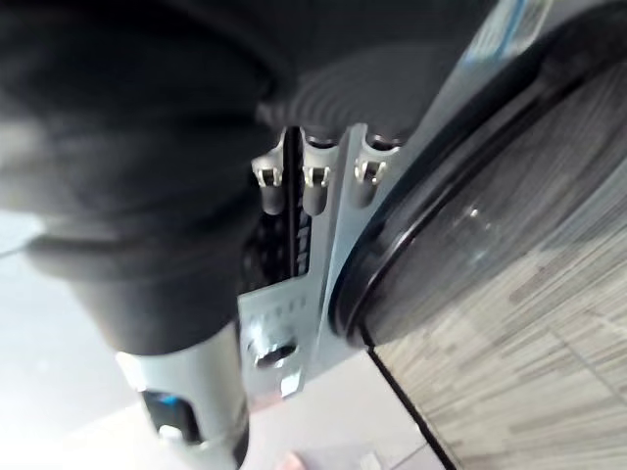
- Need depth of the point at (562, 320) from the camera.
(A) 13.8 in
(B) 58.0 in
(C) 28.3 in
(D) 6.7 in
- C
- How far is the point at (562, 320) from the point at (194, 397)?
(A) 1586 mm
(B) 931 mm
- B
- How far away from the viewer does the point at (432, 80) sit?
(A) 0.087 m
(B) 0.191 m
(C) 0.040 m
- A
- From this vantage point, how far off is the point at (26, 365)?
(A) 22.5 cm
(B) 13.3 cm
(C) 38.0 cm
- A
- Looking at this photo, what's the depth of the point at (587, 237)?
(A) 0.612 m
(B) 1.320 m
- A
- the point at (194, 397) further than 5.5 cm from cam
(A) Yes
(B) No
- A
